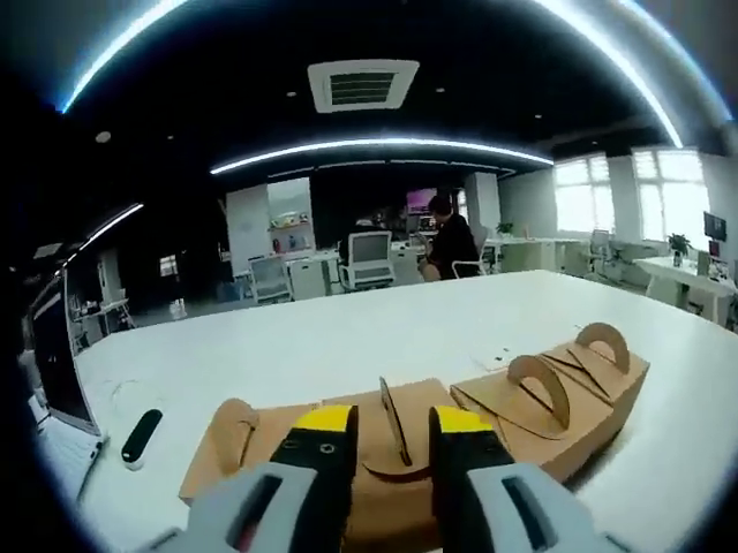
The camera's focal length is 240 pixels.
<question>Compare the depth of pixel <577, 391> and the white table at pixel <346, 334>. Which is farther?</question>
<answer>the white table at pixel <346, 334></answer>
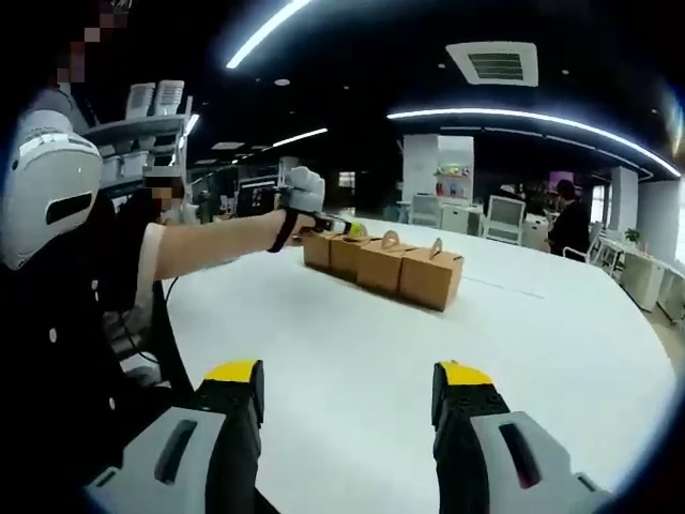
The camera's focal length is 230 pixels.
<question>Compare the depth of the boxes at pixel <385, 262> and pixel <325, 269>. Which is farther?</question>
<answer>pixel <325, 269></answer>
